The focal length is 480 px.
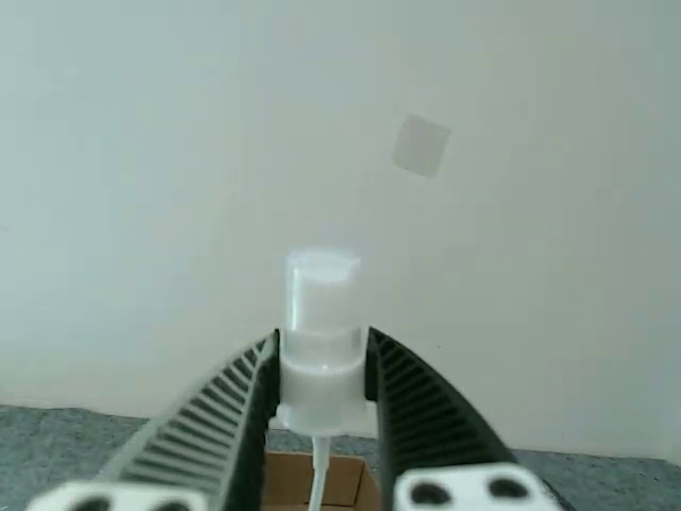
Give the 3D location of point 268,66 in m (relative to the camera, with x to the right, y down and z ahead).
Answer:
(-0.069, -0.189, 0.476)

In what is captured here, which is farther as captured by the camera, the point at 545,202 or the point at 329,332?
the point at 545,202

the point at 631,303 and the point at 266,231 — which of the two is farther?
the point at 631,303

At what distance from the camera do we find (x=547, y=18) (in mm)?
517

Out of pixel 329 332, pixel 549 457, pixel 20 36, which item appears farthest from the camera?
pixel 549 457

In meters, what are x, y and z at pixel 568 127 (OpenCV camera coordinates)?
(0.269, -0.153, 0.562)

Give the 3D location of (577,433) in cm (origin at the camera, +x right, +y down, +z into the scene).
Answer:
(35.0, 25.8, 70.6)

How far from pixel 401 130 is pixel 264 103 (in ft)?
0.492

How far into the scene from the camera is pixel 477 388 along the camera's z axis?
648mm

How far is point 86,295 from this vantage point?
502 mm

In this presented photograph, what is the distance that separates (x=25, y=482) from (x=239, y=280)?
0.264 metres

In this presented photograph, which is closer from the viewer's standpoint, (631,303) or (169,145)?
(169,145)

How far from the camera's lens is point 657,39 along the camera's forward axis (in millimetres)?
547

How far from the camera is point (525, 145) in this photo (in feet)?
1.836

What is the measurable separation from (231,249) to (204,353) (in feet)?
0.414

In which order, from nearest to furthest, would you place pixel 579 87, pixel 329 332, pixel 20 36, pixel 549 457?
pixel 329 332 → pixel 20 36 → pixel 579 87 → pixel 549 457

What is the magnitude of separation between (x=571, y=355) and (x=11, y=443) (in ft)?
2.202

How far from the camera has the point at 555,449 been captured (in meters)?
0.705

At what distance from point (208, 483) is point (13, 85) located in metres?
0.490

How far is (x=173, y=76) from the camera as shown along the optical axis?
0.460m

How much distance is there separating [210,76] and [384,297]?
311 millimetres

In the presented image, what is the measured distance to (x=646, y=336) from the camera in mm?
690

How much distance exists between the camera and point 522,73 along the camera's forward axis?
0.530m
